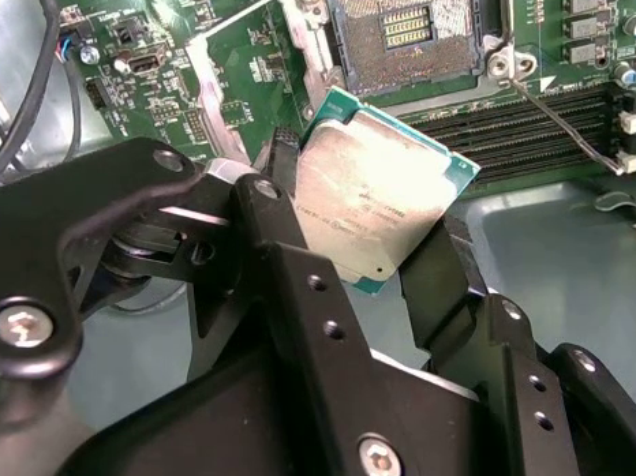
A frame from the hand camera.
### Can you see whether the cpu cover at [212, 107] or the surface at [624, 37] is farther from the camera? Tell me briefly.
Looks like the surface at [624, 37].

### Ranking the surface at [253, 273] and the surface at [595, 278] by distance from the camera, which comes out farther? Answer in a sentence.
The surface at [595, 278] is further away.

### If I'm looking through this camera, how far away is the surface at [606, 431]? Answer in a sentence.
I'd say 9.9 cm.

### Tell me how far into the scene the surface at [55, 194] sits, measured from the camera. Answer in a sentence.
The surface at [55, 194] sits about 8.6 cm away.

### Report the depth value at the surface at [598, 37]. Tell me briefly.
About 21.8 cm.

